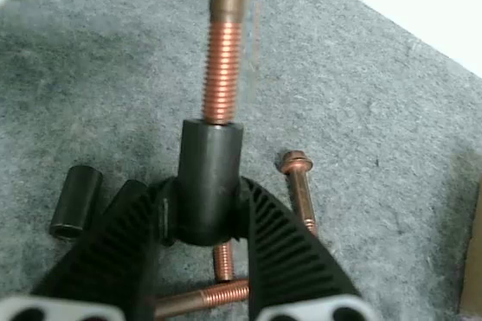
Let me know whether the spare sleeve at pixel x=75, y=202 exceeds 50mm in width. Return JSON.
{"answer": false}
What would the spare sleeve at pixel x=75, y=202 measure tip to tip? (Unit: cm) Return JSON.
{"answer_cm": 3.6}
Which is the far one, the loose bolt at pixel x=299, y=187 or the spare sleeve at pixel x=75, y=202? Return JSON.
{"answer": "loose bolt"}
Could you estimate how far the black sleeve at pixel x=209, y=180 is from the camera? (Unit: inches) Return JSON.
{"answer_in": 4.6}
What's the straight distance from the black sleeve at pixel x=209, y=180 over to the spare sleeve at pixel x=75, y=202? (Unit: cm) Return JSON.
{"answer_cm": 9.9}
